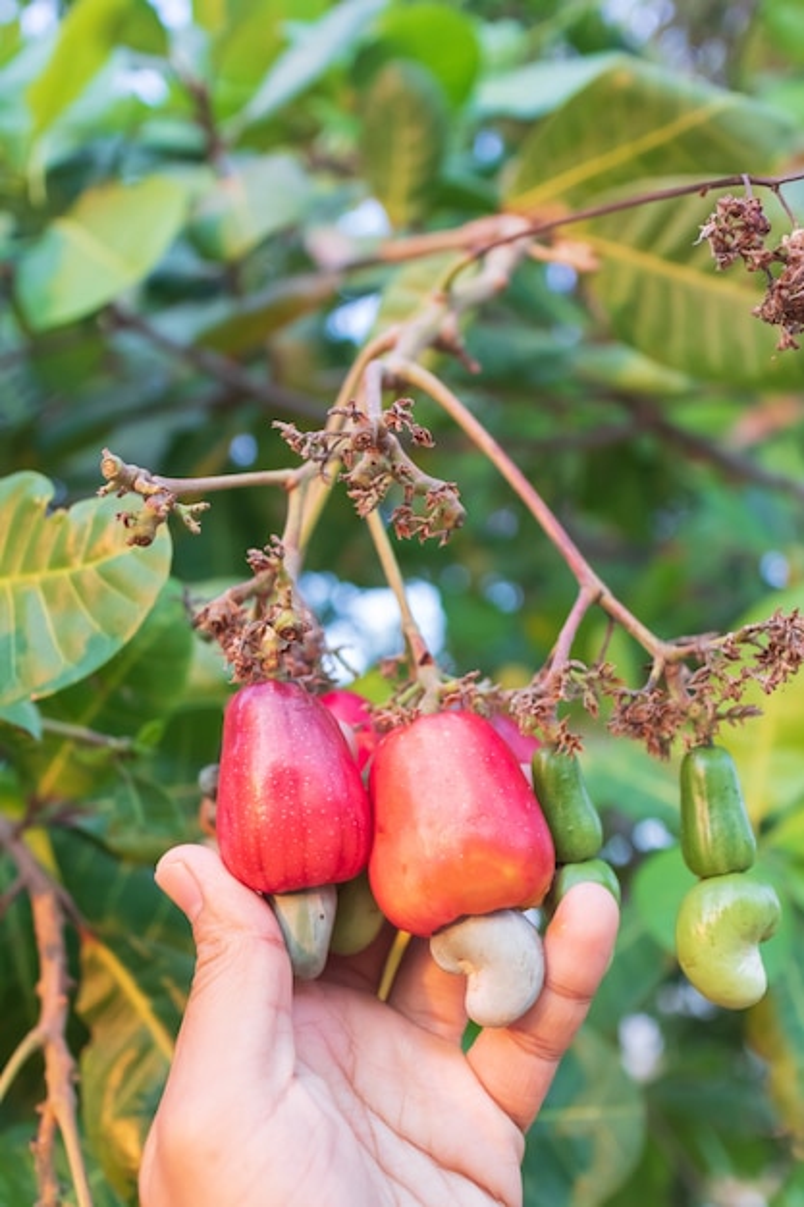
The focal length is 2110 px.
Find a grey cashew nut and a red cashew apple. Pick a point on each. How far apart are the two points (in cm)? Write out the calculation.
Grey cashew nut: pixel (494, 965), depth ≈ 60.6 cm
Red cashew apple: pixel (454, 824), depth ≈ 59.7 cm
Offset in the image plane ≈ 4.3 cm
Depth offset = 60.6 − 59.7 = 0.9 cm
Straight-line distance = √(offset in the image plane² + depth offset²) = √(4.3² + 0.9²) = 4.4 cm
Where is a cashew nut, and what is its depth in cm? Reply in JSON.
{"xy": [725, 938], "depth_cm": 61.3}
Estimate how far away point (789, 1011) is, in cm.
89.3
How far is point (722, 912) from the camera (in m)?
0.61
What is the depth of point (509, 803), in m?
0.60
